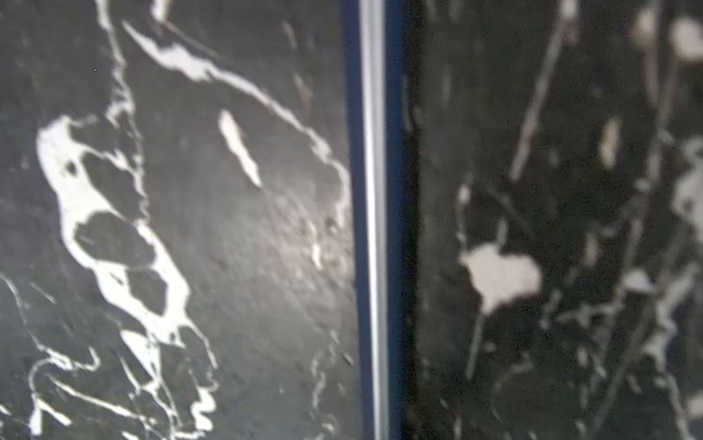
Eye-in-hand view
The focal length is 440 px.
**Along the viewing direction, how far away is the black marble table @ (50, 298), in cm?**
The depth is 10.1 cm.

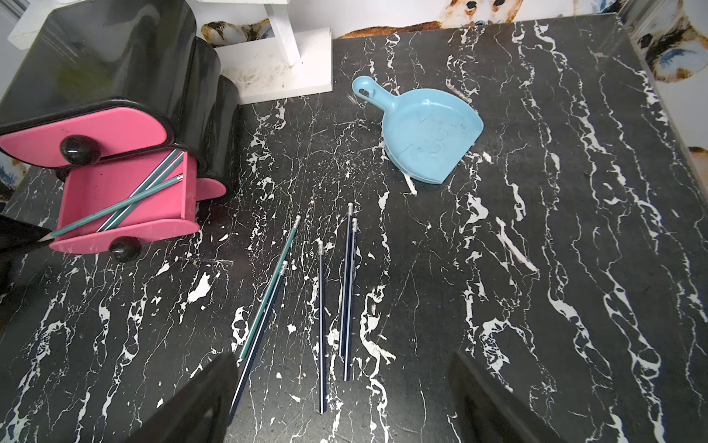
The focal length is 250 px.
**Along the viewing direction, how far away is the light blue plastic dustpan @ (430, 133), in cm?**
The depth is 38.3 cm.

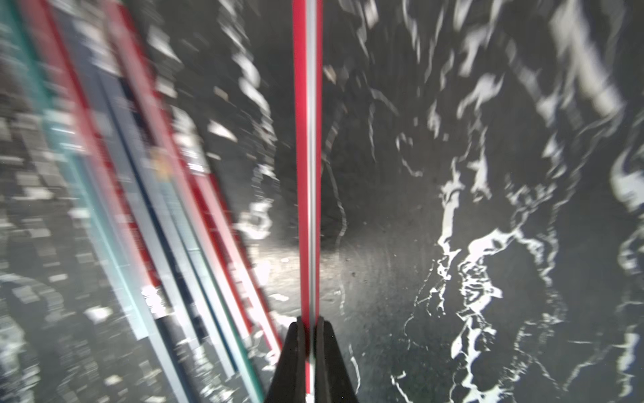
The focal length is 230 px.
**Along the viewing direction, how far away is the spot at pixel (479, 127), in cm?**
The depth is 11.5 cm.

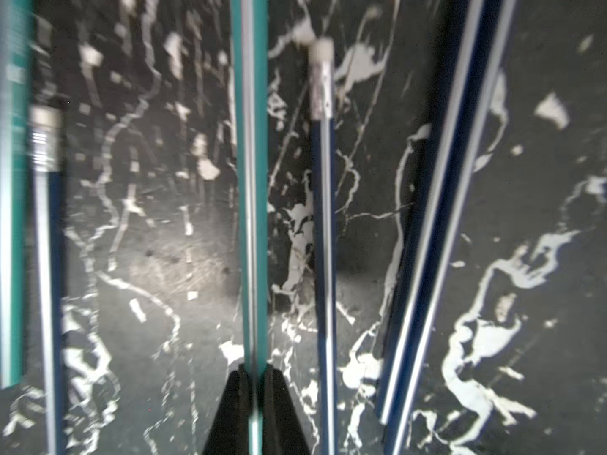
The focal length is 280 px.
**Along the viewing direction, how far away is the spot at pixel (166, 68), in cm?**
The depth is 8.3 cm.

